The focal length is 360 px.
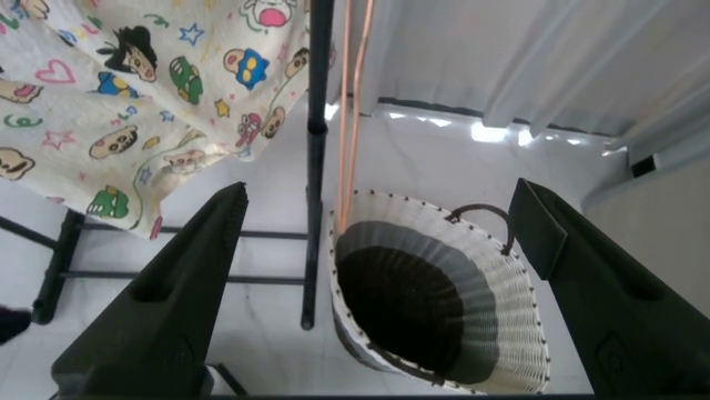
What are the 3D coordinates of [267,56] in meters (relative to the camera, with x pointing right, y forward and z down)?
(-0.109, 0.454, -0.181)

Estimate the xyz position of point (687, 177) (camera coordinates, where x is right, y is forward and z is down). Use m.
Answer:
(0.952, 1.020, -0.064)

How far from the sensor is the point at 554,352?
44.43 inches

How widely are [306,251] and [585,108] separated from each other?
1165mm

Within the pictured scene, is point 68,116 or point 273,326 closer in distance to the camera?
point 68,116

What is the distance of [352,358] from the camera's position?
105.4 cm

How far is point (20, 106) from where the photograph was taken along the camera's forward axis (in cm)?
29.3

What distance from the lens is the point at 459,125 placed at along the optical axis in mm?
1419

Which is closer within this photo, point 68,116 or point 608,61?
point 68,116

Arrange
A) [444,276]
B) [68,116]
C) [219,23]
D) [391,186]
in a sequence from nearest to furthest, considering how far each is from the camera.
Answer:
[68,116] → [219,23] → [444,276] → [391,186]

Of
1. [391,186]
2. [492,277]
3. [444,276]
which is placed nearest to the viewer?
[492,277]

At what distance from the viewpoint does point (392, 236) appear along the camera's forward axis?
37.72 inches

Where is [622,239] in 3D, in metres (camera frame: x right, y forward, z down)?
(0.889, 1.182, 0.132)

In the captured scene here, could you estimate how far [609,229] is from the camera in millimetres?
1234

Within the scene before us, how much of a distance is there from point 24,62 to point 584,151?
1.682 metres

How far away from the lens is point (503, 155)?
1.401m

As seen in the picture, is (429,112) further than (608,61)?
Yes

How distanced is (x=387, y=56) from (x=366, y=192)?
61.1cm

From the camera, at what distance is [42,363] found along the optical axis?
0.943 metres

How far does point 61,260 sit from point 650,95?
78.79 inches

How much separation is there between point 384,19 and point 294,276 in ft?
2.600

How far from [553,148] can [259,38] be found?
4.463 feet

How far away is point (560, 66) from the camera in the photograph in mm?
1177
